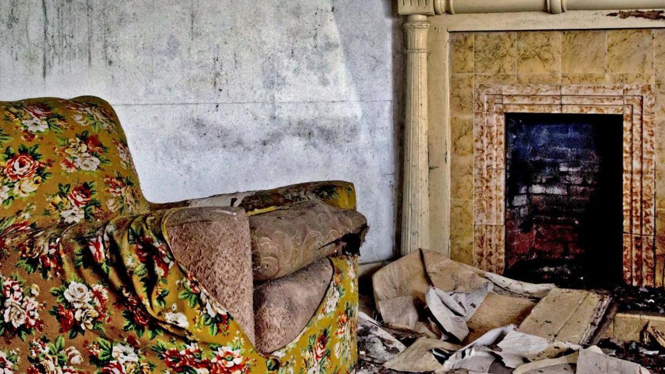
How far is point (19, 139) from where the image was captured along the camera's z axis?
2.55 metres

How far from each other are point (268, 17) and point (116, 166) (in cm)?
124

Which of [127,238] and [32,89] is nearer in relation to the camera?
[127,238]

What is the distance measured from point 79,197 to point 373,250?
1.78 m

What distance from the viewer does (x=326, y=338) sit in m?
2.65

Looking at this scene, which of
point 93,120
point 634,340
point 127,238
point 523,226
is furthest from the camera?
point 523,226

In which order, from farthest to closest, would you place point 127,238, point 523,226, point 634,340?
1. point 523,226
2. point 634,340
3. point 127,238

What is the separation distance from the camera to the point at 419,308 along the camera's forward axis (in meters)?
3.66

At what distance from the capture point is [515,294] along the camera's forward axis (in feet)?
12.0

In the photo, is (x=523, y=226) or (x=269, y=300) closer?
(x=269, y=300)

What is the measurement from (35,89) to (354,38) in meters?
1.42

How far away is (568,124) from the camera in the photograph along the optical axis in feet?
13.0

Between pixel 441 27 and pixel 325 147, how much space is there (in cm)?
71

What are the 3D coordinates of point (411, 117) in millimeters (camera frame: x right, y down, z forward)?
(338, -300, 3979)

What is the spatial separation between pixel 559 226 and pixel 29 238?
246cm

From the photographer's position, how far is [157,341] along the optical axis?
7.35 feet

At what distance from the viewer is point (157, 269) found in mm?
2170

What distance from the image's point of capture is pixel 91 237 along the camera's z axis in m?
2.25

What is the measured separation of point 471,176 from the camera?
4011 millimetres

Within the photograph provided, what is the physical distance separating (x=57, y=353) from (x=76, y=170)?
22.2 inches

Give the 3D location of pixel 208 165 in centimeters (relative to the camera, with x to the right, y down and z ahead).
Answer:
(-50, -9, 368)

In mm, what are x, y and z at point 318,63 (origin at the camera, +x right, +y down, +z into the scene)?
(-62, -528, 3924)

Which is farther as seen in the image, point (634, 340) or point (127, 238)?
point (634, 340)
